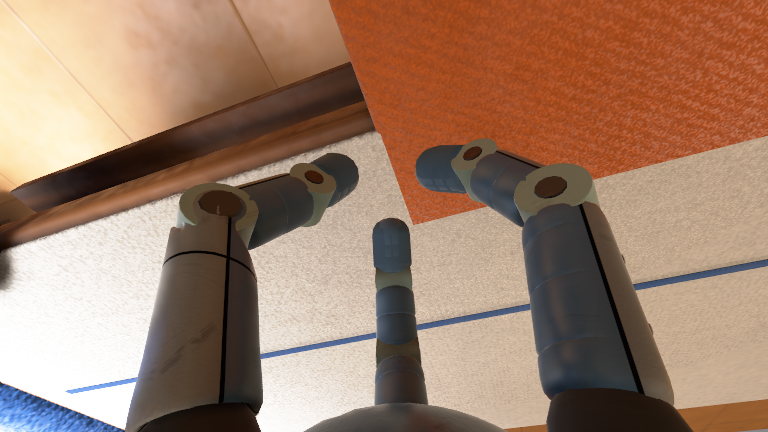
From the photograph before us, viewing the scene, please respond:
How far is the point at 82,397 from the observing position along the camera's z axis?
508 mm

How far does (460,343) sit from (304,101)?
0.37m

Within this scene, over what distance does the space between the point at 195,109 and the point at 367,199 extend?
22.30 inches

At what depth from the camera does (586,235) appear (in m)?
0.06

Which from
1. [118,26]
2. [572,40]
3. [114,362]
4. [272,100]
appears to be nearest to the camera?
[572,40]

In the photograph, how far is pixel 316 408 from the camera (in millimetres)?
546

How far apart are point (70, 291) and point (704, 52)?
23.06 inches

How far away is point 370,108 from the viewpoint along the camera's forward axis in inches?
8.29

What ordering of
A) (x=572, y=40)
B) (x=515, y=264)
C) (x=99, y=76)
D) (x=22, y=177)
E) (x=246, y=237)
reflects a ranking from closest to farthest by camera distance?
(x=246, y=237) < (x=572, y=40) < (x=515, y=264) < (x=99, y=76) < (x=22, y=177)

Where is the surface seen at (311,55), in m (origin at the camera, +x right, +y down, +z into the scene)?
(-0.135, -0.298, 0.570)

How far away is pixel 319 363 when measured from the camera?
44.1 centimetres

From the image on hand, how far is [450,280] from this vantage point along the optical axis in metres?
0.33

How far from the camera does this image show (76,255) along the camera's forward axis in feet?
0.98

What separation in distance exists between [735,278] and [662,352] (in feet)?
0.52

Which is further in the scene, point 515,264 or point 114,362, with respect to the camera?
point 114,362

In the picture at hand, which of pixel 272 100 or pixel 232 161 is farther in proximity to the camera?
pixel 272 100

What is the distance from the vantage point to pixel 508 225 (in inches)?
10.95

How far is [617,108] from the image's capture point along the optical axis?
212 millimetres

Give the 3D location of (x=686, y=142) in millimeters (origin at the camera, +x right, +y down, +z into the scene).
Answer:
(225, -55, 228)

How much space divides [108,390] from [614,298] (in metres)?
0.70

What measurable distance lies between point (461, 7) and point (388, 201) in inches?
5.60

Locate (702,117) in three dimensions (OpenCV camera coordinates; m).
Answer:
(0.224, -0.069, 0.216)

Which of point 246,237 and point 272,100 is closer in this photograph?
point 246,237
